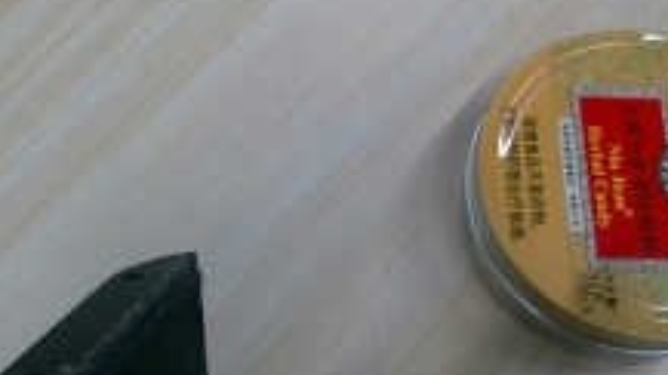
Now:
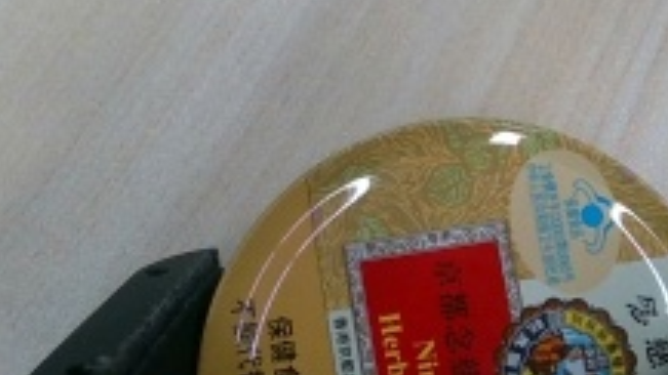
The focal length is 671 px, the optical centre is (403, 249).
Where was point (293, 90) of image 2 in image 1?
[513, 31]
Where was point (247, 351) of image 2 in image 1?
[509, 132]
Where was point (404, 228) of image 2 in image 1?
[605, 84]
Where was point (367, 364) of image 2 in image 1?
[580, 151]
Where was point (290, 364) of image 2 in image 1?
[534, 143]
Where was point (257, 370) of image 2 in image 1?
[514, 143]
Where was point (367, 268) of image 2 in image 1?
[583, 100]
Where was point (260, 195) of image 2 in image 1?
[487, 87]
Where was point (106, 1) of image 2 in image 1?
out of view
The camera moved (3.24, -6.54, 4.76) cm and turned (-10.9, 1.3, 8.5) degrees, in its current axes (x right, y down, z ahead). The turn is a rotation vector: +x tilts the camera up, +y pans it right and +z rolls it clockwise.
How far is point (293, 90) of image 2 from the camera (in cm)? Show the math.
In image 1: (513, 31)
Lens distortion: small
With the camera's turn undone = (513, 31) rotated by (10.9, -1.3, -8.5) degrees = (460, -135)
Parallax in y = -135 - 90 = -225 px
Pixels from centre = -135 - 249 = -384 px
Depth = (focal length * move down - pixels from centre * move ahead) / parallax = (671 * (-6.54) - (-384) * 4.76) / (-225) = (-4388.34 - (-1827.84)) / (-225) = -2560.5 / (-225) = 11.4 cm
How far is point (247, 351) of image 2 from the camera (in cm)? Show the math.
In image 1: (509, 132)
Lens distortion: small
With the camera's turn undone = (509, 132) rotated by (10.9, -1.3, -8.5) degrees = (470, -19)
Parallax in y = -19 - 351 = -370 px
Pixels from centre = -19 - 249 = -268 px
Depth = (focal length * move down - pixels from centre * move ahead) / parallax = (671 * (-6.54) - (-268) * 4.76) / (-370) = (-4388.34 - (-1275.68)) / (-370) = -3112.66 / (-370) = 8.4 cm
